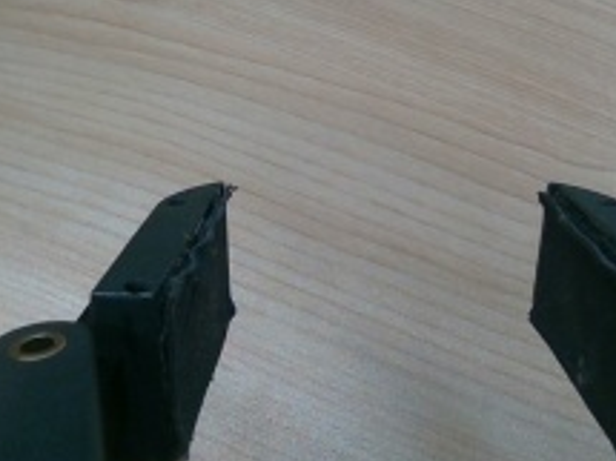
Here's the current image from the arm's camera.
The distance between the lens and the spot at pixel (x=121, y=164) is 6.8 inches.
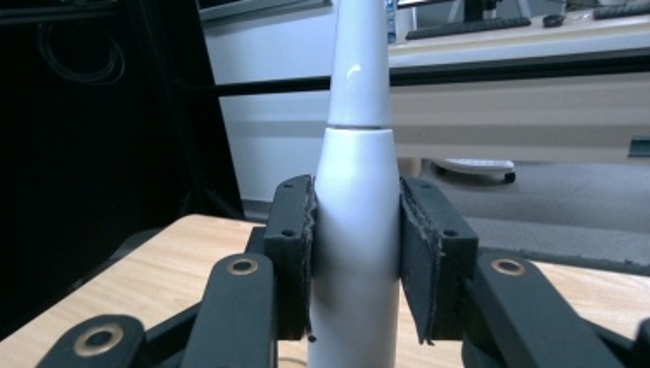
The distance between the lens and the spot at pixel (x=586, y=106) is 43.7 inches.
